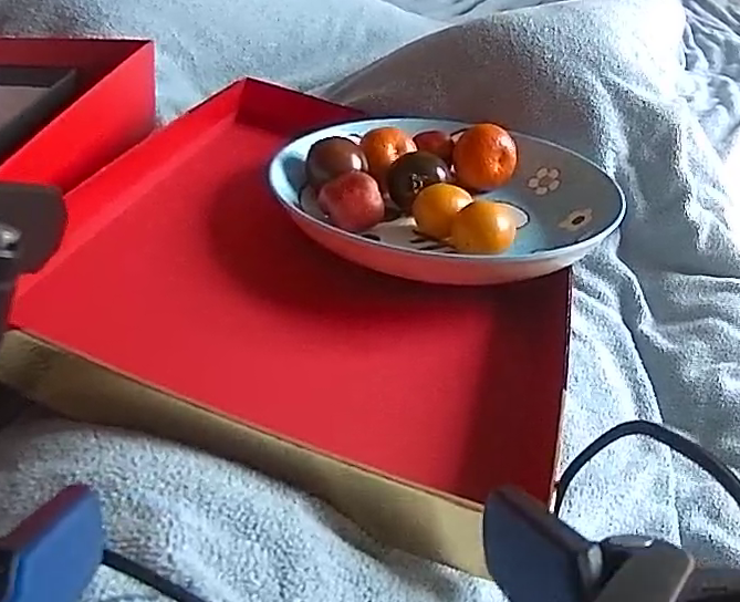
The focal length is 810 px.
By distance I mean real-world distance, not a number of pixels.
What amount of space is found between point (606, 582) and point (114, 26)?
566 mm

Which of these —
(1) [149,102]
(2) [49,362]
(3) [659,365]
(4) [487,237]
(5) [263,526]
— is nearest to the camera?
(5) [263,526]

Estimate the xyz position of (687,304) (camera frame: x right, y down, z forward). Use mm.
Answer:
(208, 2, 508)

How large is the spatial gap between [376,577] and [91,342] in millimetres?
171

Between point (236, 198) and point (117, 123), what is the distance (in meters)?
0.099

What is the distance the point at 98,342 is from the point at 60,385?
0.263 feet

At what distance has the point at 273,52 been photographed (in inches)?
26.35

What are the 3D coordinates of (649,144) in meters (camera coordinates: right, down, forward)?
(0.191, -0.105, 0.527)

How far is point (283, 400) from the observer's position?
0.341 m

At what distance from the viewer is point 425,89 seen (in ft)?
1.771

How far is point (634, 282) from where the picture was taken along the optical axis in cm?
52.2

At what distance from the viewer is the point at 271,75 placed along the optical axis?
2.233ft

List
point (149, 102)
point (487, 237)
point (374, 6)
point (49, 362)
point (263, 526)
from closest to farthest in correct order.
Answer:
point (263, 526), point (49, 362), point (487, 237), point (149, 102), point (374, 6)

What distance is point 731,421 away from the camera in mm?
442

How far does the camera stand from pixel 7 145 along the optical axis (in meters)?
0.446

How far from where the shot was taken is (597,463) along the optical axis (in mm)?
395

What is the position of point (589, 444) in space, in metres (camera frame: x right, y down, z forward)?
(0.112, 0.072, 0.403)

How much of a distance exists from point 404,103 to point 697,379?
0.261 metres

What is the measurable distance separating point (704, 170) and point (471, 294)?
239 mm

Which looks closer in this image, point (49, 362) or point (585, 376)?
point (49, 362)

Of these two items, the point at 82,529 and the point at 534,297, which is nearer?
the point at 82,529

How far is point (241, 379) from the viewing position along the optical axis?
34.7cm

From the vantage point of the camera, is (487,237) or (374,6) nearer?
(487,237)
